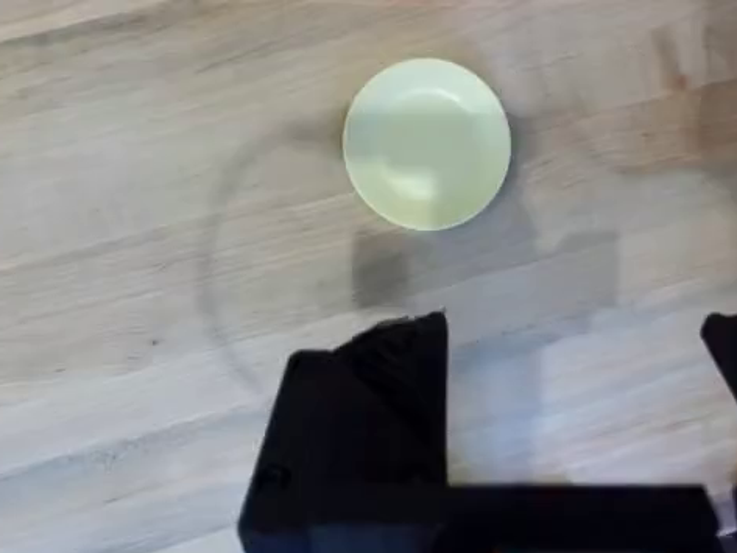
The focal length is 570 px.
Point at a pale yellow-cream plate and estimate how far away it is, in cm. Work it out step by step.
Location: (426, 144)
Opposite edges: (366, 84), (487, 205)
Size in the image = sqrt((487 - 366)^2 + (205 - 84)^2) = 171 px
True size: about 11.6 cm
Distance from the camera = focal length * true size / size in the image = 570 * 11.6 / 171 = 38.7 cm
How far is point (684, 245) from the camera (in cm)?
42.7
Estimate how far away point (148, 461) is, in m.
0.42
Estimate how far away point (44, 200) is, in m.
0.38
